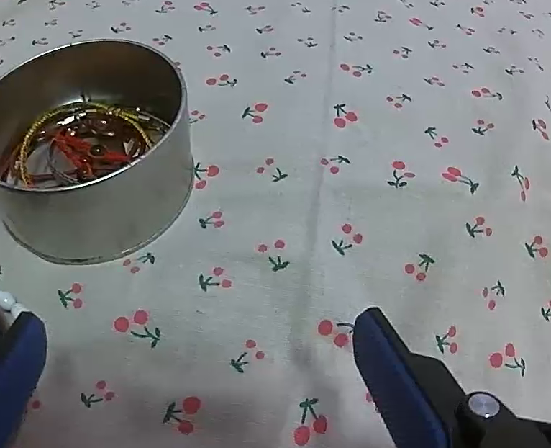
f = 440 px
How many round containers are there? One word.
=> One
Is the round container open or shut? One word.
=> Open
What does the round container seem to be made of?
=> Shiny metal
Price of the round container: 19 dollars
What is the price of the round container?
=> The round container costs 19 dollars.
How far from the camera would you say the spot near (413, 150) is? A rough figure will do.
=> ~207 millimeters.
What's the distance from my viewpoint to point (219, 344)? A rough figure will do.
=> ~160 millimeters.
